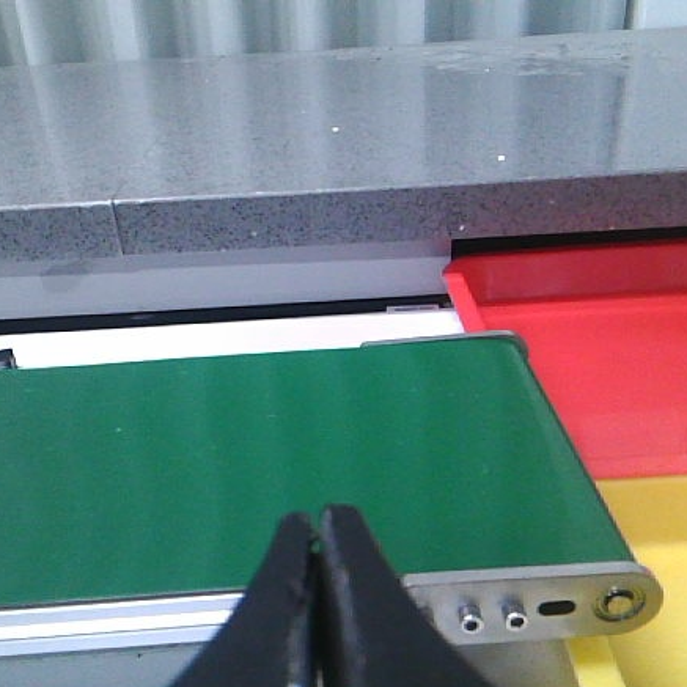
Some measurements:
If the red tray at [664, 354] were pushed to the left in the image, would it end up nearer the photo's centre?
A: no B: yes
B

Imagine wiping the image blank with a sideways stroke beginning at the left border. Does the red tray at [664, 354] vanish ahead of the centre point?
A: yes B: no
B

